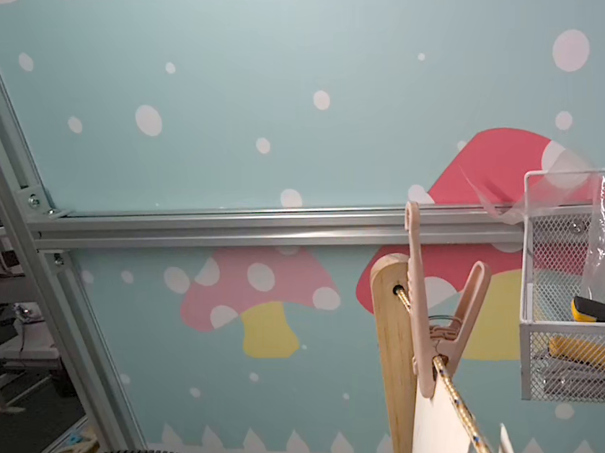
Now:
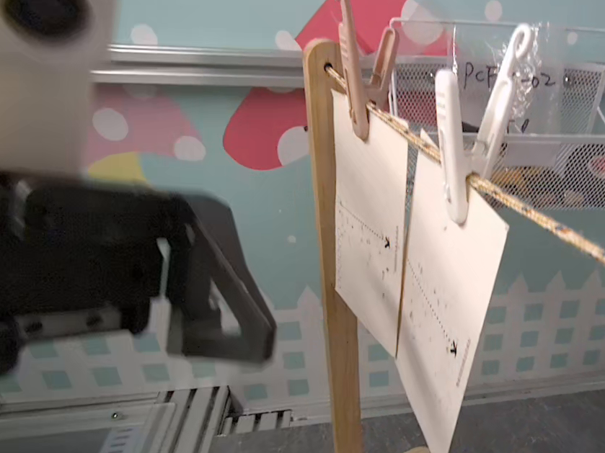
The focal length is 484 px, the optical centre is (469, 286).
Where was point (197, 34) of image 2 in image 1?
[337, 194]
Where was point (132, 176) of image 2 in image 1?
[277, 322]
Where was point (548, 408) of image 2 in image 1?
out of view
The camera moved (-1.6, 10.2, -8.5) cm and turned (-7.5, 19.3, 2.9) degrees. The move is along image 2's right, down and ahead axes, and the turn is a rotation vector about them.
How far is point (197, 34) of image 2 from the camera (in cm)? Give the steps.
Same point in image 1: (337, 194)
Lens distortion: small, but non-square pixels can throw off triangulation
Depth ≈ 48.3 cm
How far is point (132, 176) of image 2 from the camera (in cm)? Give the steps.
Same point in image 1: (277, 322)
Lens distortion: small, but non-square pixels can throw off triangulation
Depth ≈ 53.4 cm
